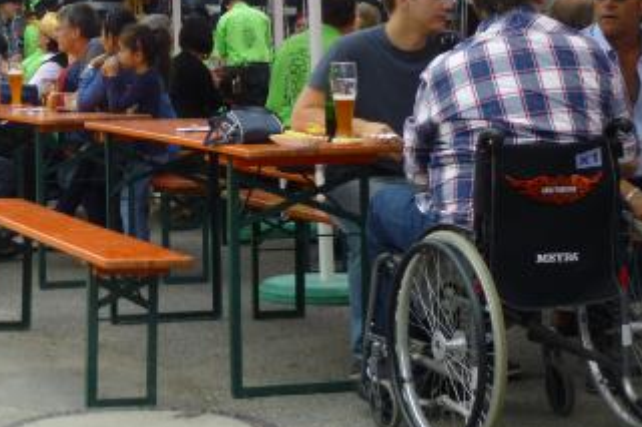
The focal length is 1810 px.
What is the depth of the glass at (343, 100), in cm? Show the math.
Endpoints: (343, 62), (343, 138)
Actual size ~ 24.2 cm
Size in pixels = 138 - 62 = 76 px
Depth = focal length * actual size / size in pixels = 1810 * 24.2 / 76 = 576.3 cm
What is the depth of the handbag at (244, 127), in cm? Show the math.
Endpoints: (208, 126), (282, 126)
Actual size ~ 23.0 cm
Size in pixels = 282 - 208 = 74 px
Depth = focal length * actual size / size in pixels = 1810 * 23.0 / 74 = 562.6 cm
